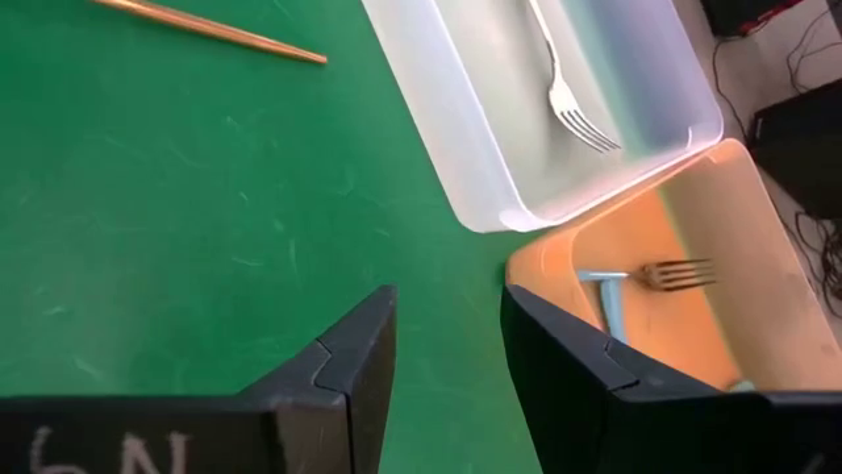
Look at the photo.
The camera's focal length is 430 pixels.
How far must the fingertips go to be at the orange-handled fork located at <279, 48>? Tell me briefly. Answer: Around 7.6 in to the orange-handled fork located at <279, 48>.
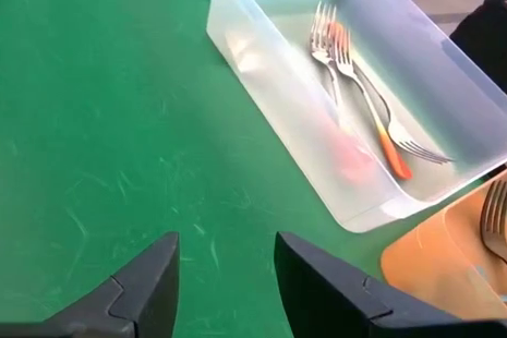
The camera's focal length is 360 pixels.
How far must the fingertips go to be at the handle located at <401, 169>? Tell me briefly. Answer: Around 10.2 in to the handle located at <401, 169>.
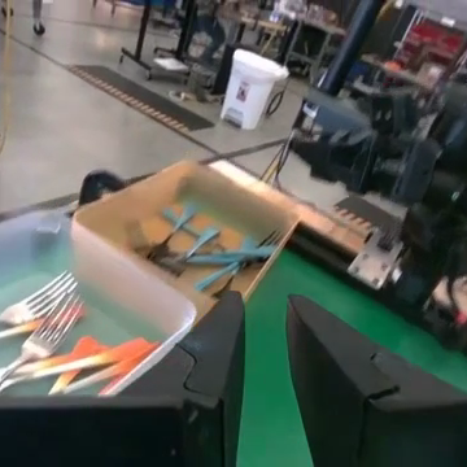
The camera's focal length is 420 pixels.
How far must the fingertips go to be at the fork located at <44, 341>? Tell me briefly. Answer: Around 11.9 in to the fork located at <44, 341>.
